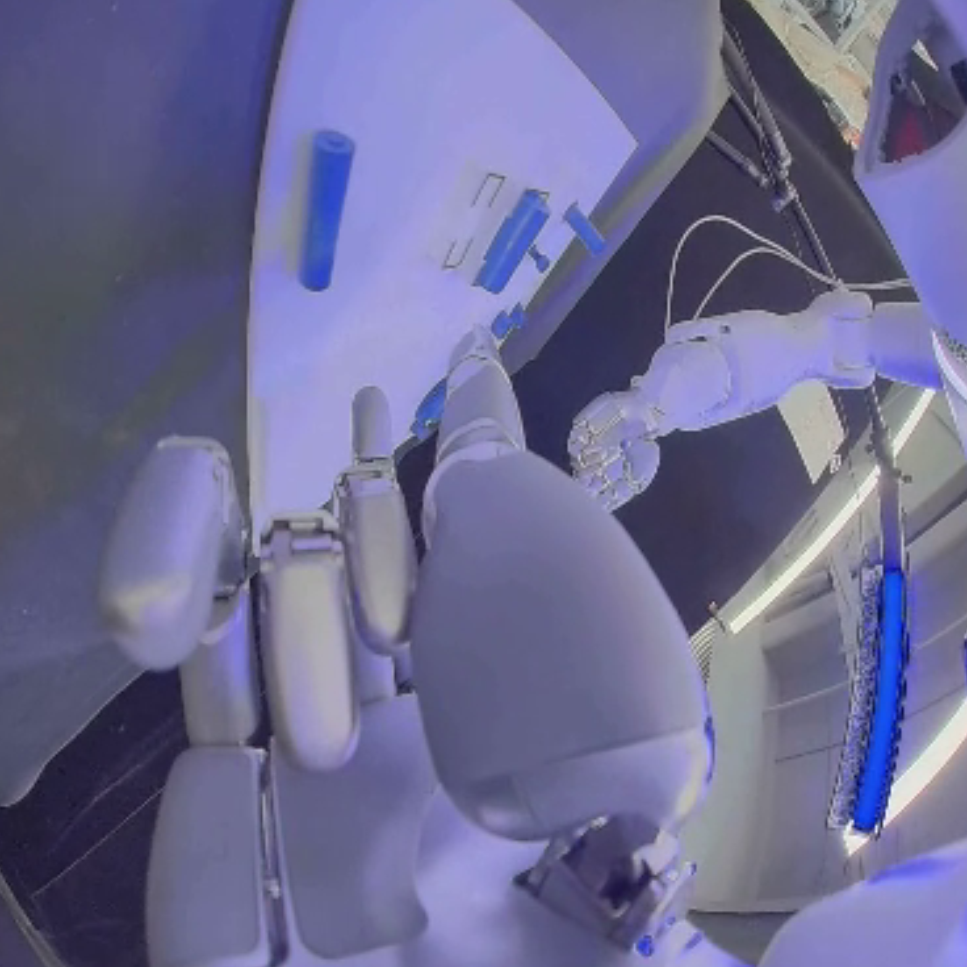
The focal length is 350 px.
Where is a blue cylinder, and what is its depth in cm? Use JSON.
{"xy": [332, 153], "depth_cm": 8.8}
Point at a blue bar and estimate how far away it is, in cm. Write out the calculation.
Location: (529, 216)
Opposite edges: (485, 287), (540, 194)
Apparent size = sqrt((540 - 485)^2 + (287 - 194)^2) = 108 px
Real size: about 6.1 cm
Distance from the camera = focal length * real size / apparent size = 350 * 6.1 / 108 = 19.8 cm
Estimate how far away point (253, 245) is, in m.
0.106
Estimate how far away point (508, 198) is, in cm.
18.2
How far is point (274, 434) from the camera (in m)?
0.206
